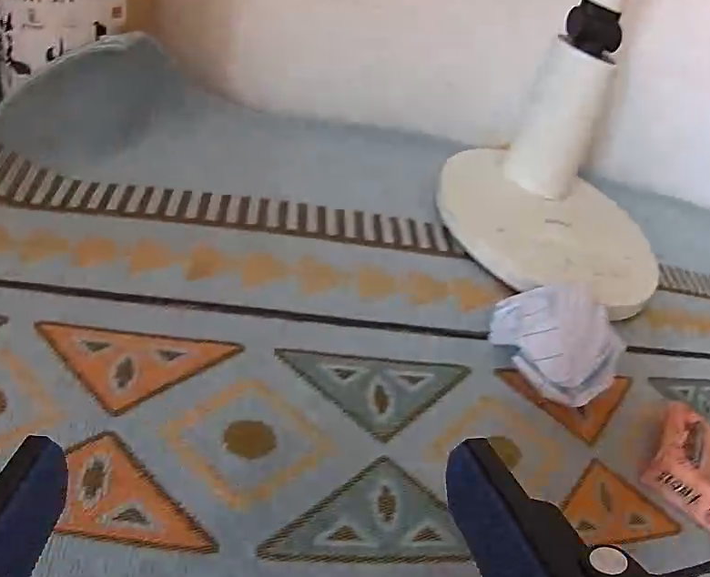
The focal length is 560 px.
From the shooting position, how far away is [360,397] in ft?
0.722

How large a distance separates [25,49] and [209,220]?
14.2cm

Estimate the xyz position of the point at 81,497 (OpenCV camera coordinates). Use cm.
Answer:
(-8.6, 6.9, 15.7)

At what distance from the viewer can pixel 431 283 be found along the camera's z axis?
285mm

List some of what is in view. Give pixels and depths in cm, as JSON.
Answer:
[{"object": "patterned mat", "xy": [258, 323], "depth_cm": 23.5}]

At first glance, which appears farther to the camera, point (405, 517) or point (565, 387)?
point (565, 387)

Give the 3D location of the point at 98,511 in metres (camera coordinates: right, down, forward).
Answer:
(-0.080, 0.073, 0.155)

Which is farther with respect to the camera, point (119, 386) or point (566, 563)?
point (119, 386)

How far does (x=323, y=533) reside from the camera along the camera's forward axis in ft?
0.568

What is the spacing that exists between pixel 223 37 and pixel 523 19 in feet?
0.694

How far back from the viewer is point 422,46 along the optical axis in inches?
14.33

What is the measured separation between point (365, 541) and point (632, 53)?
0.395m

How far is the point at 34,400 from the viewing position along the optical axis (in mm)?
177

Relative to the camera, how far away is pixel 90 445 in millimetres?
172

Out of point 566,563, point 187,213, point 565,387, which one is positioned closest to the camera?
point 566,563

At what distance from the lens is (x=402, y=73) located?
1.236 feet

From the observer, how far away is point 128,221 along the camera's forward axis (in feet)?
0.868

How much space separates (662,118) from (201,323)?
41.1cm
